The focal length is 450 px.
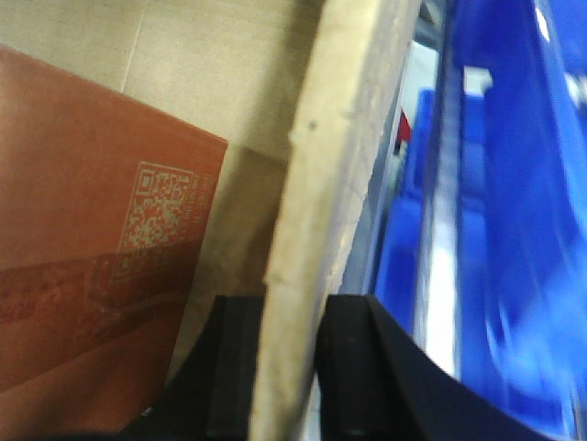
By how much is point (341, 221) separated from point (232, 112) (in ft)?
0.65

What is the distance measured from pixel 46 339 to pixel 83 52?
0.620 feet

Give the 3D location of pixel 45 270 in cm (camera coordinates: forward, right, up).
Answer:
(16.3, -8.8, -2.4)

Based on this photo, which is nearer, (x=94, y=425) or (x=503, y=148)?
(x=94, y=425)

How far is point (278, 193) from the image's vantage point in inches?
10.94

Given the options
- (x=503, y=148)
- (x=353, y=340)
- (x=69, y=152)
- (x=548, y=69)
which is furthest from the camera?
(x=503, y=148)

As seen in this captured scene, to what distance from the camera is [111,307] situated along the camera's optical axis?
0.706ft

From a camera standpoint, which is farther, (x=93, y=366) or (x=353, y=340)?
(x=93, y=366)

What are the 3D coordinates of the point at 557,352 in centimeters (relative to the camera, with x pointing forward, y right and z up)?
(33.7, 19.6, -10.9)

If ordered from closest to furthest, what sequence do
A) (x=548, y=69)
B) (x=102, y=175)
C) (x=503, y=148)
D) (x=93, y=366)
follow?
(x=102, y=175), (x=93, y=366), (x=548, y=69), (x=503, y=148)

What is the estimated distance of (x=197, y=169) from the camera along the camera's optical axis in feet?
0.81

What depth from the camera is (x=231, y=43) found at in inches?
10.88

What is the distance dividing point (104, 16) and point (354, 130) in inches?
10.66

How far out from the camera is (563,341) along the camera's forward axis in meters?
0.32

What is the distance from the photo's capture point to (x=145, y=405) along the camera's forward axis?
0.27m

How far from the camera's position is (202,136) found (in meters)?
0.24

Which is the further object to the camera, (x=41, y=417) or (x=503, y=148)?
(x=503, y=148)

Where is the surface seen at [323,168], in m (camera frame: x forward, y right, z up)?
(0.071, 0.005, 0.006)

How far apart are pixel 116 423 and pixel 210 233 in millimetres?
116

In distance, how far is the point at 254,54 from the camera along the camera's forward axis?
0.27 meters

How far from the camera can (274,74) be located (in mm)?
274

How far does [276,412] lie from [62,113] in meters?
0.13

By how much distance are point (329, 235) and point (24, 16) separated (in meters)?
0.31
